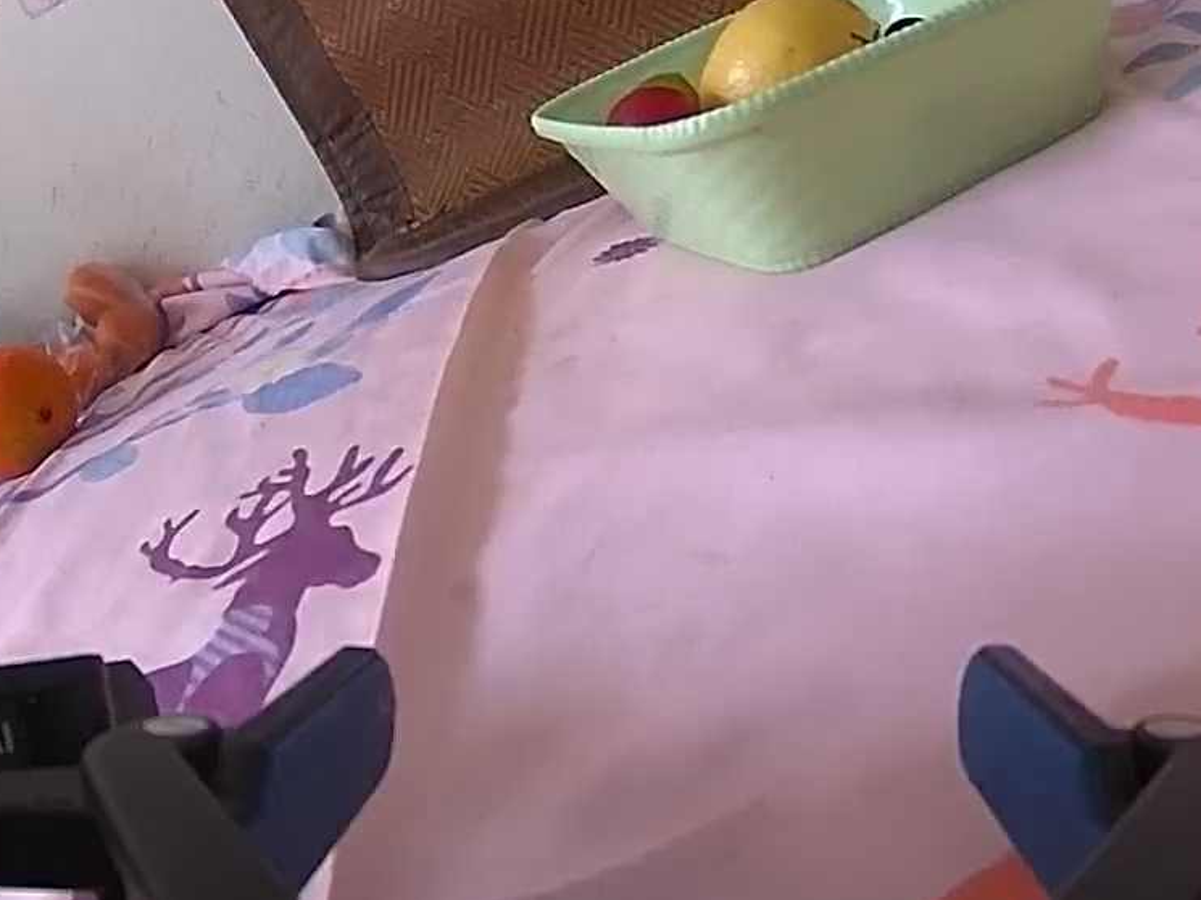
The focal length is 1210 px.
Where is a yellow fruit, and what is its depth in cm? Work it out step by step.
Pixel: (782, 36)
Edge pixels: (700, 74), (850, 1)
Size in pixels = √((850 − 700)² + (74 − 1)²) = 167 px
Actual size ≈ 5.3 cm
Distance from the camera = focal length × actual size / size in pixels = 1210 × 5.3 / 167 = 38.4 cm
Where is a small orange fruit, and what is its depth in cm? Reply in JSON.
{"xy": [13, 407], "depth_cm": 49.2}
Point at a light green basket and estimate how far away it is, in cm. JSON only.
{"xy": [774, 181], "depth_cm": 31.5}
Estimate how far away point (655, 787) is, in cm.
18.4
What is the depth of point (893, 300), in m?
0.293
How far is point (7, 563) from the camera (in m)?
0.400
